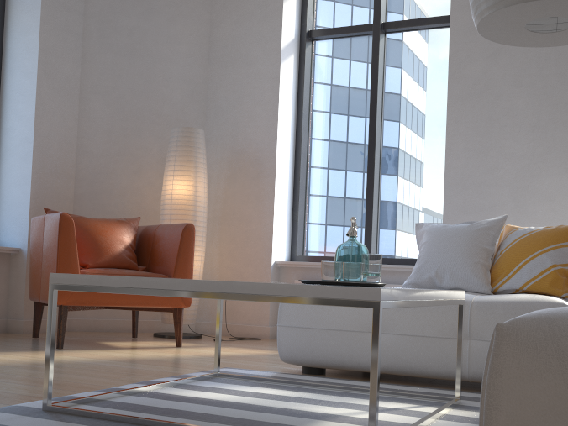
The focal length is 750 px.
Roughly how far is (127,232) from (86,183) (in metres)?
0.96

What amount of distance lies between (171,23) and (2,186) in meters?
1.86

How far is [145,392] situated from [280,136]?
3362mm

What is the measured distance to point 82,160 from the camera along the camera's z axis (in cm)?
570

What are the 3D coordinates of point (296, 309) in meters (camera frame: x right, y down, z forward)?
(0.06, 0.47, 3.57)

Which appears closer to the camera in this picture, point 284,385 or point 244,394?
point 244,394

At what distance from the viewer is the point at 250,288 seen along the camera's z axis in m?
2.05

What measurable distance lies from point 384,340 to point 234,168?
2828 millimetres

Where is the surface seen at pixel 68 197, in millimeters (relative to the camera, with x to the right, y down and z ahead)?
(-1617, -112, 5606)

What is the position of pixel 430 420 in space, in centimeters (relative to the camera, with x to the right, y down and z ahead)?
(48, 67, 239)

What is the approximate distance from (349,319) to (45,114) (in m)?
3.05

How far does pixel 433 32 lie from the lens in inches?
229

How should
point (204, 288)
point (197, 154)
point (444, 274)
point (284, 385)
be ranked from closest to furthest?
point (204, 288)
point (284, 385)
point (444, 274)
point (197, 154)

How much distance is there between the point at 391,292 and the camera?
197cm

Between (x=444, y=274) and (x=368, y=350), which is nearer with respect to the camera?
(x=368, y=350)

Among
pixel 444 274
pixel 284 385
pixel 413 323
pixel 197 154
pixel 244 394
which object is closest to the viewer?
pixel 244 394

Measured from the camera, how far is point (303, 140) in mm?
6103

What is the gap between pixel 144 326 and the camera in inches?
227

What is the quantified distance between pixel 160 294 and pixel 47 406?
0.55 m

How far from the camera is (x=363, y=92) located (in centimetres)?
602

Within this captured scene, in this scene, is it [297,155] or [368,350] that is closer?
[368,350]

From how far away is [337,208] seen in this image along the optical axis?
19.7ft

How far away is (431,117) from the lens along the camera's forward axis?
5.76 m
